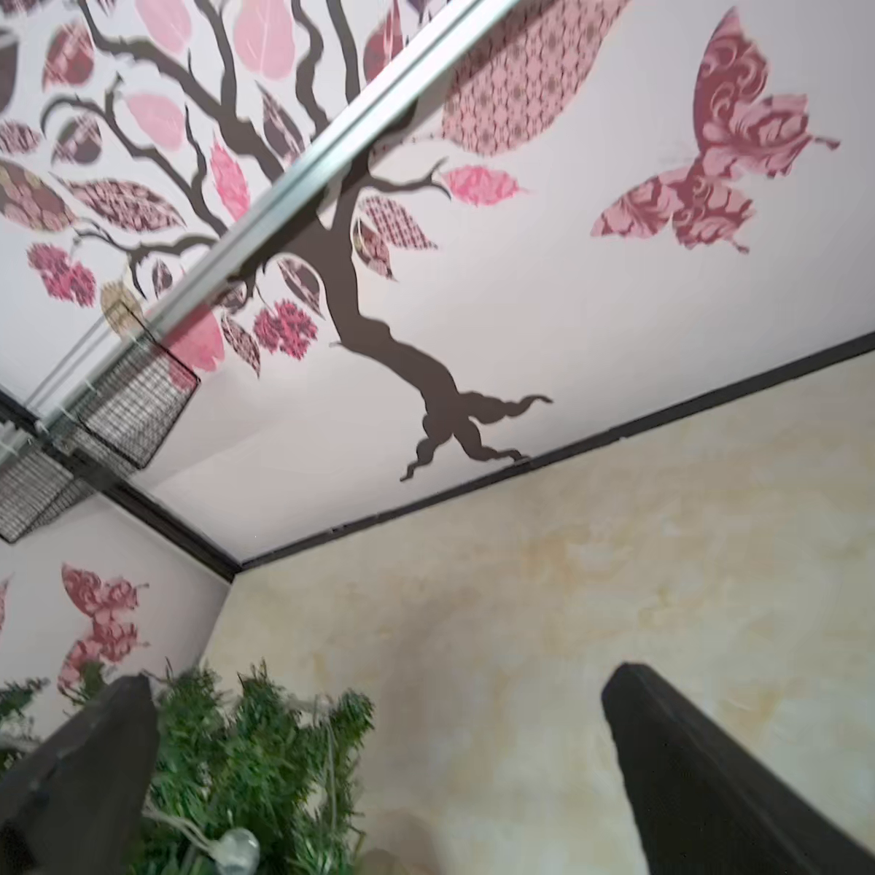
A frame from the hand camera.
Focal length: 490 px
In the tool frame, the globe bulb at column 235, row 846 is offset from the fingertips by 7.4 centimeters left, 19.8 centimeters down and 6.7 centimeters forward.
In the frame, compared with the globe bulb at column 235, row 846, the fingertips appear higher.
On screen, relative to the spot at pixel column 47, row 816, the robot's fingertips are higher.
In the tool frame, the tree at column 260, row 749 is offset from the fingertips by 7.4 centimeters left, 20.4 centimeters down and 11.6 centimeters forward.
